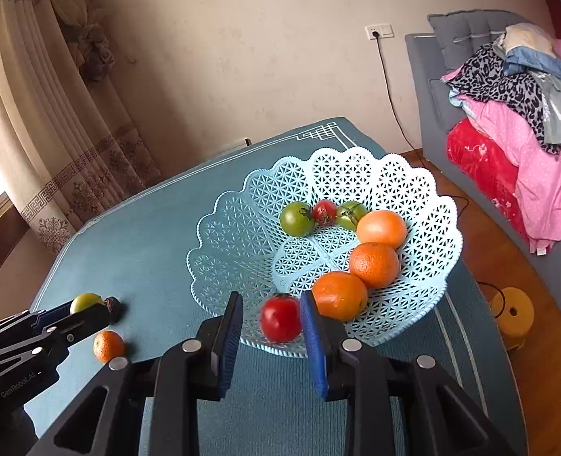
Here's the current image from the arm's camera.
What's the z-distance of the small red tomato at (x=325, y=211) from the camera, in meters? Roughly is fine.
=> It's roughly 0.23 meters from the lens.
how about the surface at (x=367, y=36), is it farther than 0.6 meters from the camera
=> Yep.
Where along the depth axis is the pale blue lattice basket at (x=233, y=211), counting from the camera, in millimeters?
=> It's roughly 245 millimeters from the lens.
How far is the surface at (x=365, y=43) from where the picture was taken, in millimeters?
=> Estimated at 1063 millimeters.
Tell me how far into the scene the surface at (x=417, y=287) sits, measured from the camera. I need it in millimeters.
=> The camera is 146 millimeters from the surface at (x=417, y=287).
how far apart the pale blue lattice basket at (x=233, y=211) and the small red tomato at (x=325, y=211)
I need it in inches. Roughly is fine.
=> Straight line: 4 inches.
